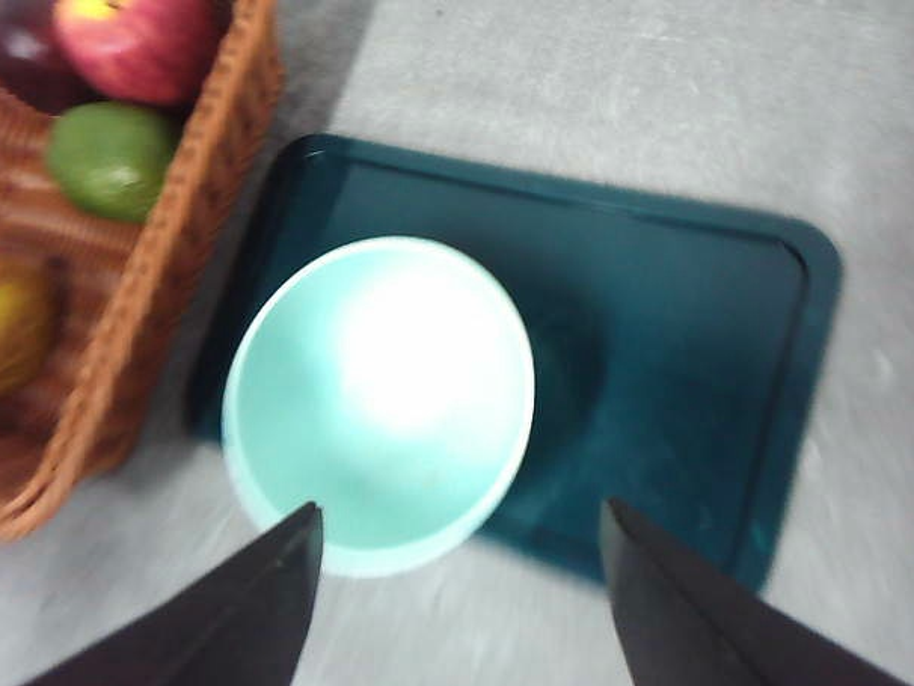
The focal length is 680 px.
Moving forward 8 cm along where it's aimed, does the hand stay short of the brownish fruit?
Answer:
yes
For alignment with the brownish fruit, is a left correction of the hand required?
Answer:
yes
